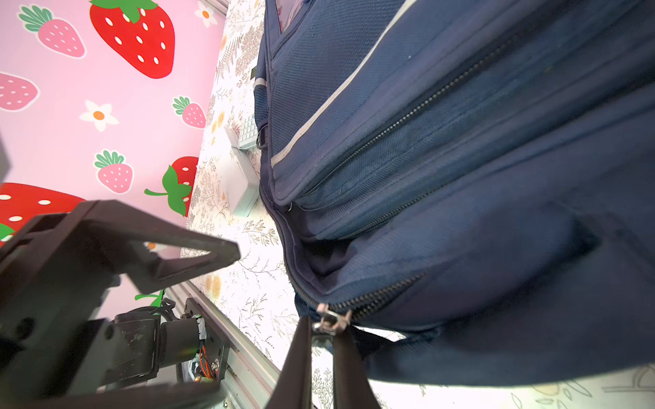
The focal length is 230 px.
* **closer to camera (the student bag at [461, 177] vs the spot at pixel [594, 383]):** student bag at [461, 177]
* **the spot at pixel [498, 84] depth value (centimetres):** 7
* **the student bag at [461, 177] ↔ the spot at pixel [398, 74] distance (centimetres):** 5
